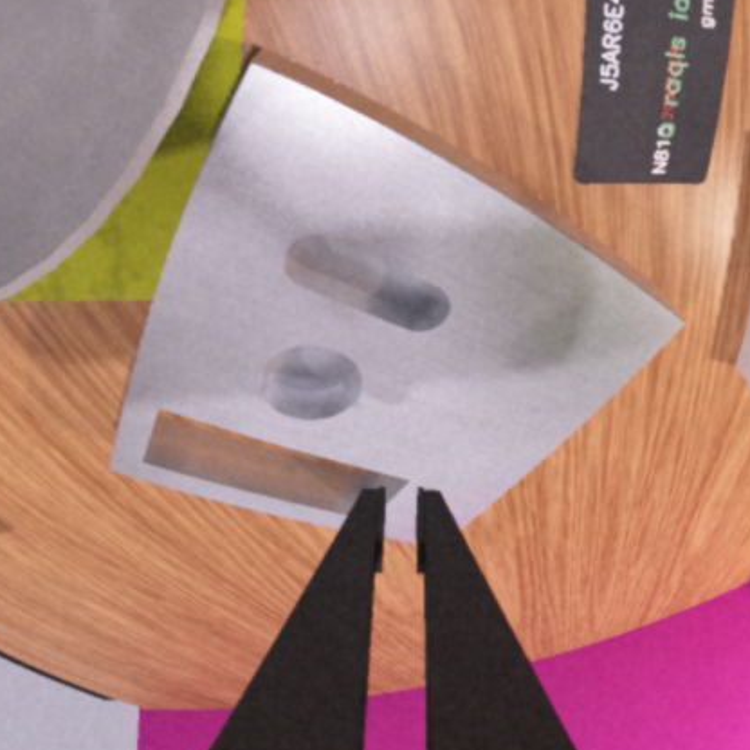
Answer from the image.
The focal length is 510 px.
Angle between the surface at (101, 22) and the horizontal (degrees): 35
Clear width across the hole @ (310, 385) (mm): 33
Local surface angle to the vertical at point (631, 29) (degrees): 90
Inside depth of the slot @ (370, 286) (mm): 11
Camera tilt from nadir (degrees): 43
